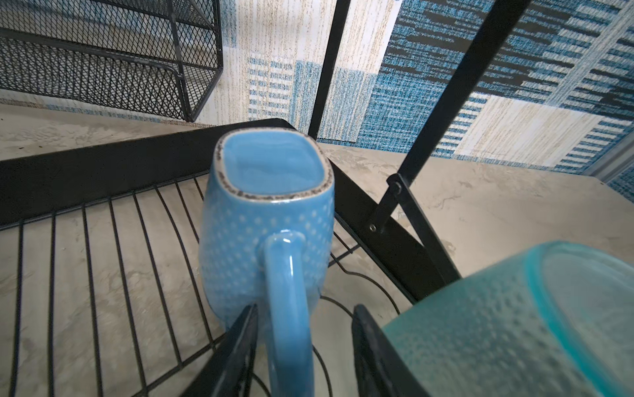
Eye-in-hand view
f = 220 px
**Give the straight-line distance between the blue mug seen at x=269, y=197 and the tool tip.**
5.3 cm.

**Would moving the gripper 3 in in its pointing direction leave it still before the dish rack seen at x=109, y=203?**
Yes.

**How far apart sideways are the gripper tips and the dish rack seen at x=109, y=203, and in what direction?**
Left 17.4 cm.

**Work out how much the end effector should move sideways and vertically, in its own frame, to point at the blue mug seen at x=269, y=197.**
Left 1.4 cm, up 5.0 cm.

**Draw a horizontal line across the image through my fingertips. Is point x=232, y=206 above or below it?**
Above.

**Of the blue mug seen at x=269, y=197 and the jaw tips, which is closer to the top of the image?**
The blue mug seen at x=269, y=197.

